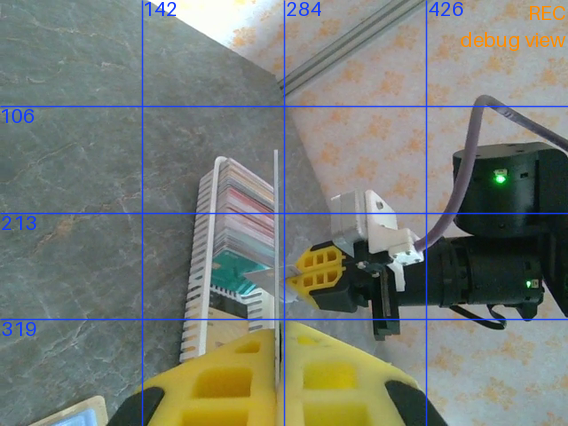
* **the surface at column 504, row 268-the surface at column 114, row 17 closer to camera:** surface at column 504, row 268
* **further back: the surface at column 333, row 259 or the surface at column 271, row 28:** surface at column 271, row 28
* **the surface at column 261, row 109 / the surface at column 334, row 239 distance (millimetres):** 499
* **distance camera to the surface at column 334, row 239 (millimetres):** 242
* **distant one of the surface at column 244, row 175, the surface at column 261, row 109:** surface at column 261, row 109
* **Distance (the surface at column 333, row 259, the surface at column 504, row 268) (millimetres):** 132
